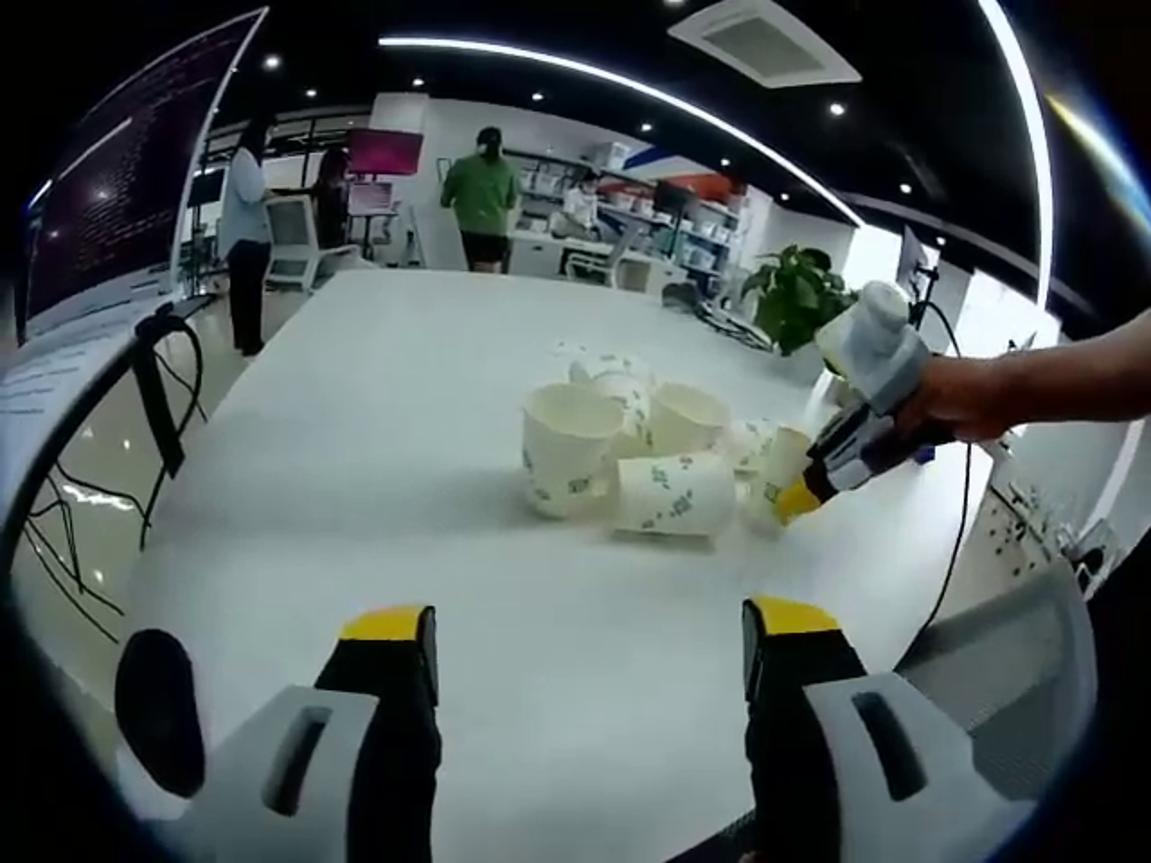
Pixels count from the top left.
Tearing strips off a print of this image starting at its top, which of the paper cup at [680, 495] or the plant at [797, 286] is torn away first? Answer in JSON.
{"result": "the plant"}

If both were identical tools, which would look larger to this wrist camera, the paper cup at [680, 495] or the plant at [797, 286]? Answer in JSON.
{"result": "the paper cup"}

